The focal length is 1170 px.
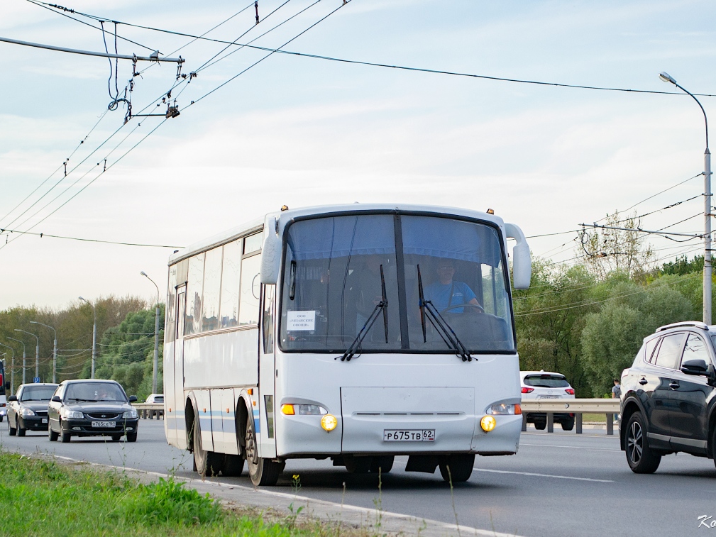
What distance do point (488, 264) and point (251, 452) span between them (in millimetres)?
3353

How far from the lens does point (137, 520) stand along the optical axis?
28.5 ft

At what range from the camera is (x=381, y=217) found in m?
12.5

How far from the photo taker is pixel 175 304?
677 inches

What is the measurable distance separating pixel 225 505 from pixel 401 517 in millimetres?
1715

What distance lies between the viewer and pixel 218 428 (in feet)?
46.7

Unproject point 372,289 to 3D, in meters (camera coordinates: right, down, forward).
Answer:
(0.15, 0.21, 12.06)

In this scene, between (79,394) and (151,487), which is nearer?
(151,487)

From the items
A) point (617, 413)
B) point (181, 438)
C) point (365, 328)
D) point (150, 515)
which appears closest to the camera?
point (150, 515)

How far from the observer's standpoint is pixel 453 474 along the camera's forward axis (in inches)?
522

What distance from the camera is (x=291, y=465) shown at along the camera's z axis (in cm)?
1753

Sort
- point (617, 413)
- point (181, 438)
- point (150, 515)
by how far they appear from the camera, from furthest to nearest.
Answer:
point (617, 413) → point (181, 438) → point (150, 515)

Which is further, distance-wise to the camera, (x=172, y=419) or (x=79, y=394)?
(x=79, y=394)

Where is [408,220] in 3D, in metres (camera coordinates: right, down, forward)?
(0.54, -0.51, 12.51)

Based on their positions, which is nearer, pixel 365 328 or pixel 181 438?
pixel 365 328

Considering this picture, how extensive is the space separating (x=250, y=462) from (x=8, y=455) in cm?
692

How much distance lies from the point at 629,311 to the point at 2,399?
3884 cm

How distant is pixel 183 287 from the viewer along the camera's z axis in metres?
16.7

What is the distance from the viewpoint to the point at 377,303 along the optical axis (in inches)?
472

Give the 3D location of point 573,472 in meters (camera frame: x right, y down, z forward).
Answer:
(2.66, 2.53, 14.55)

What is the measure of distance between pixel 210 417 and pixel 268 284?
3014 millimetres

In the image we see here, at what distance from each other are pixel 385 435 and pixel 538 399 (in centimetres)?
2339

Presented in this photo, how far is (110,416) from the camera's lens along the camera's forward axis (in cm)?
2995
